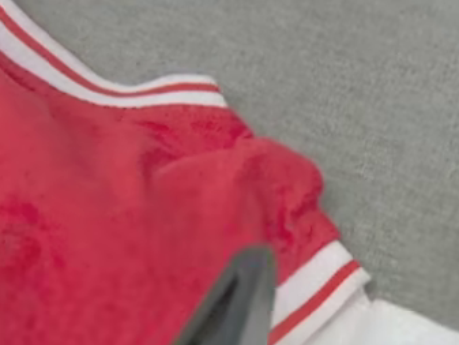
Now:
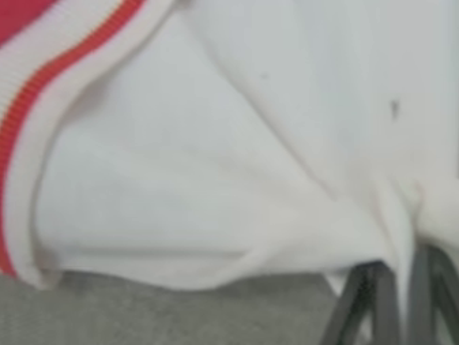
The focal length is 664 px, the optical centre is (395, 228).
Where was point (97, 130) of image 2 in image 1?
out of view
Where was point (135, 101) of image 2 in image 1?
out of view
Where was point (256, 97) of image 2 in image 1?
out of view
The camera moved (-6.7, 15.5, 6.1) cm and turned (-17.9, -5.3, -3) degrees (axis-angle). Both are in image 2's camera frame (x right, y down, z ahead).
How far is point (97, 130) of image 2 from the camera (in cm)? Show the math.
Same point in image 1: out of view, so can't triangulate
Depth by eye ≈ 14.1 cm
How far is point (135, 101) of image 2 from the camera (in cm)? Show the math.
Same point in image 1: out of view, so can't triangulate
Depth by eye ≈ 14.2 cm
